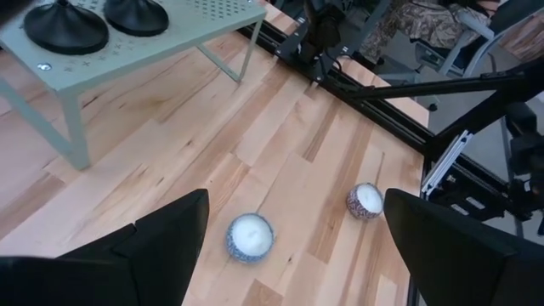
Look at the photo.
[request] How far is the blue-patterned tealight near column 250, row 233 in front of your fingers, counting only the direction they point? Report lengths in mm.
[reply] The blue-patterned tealight near column 250, row 233: 214 mm.
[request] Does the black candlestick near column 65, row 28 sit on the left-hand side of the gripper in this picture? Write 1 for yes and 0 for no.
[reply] 1
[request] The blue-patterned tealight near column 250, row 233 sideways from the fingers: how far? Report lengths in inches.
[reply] Something like 1.7 in left.
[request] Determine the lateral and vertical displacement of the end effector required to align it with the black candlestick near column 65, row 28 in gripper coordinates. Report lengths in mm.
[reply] It's 217 mm left and 82 mm up.
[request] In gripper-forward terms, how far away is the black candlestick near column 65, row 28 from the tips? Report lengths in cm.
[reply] 19.8 cm ahead.
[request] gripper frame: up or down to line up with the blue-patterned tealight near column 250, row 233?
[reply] It's down in the gripper's frame.
